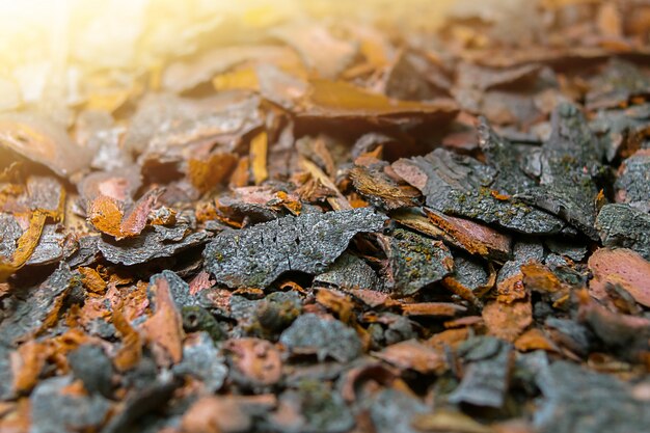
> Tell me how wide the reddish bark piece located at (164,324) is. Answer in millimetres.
12 millimetres
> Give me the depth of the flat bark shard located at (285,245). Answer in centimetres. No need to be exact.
29 centimetres
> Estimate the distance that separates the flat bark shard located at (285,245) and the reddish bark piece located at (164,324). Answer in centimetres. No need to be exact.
5 centimetres
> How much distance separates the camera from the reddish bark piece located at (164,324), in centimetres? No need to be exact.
26 centimetres
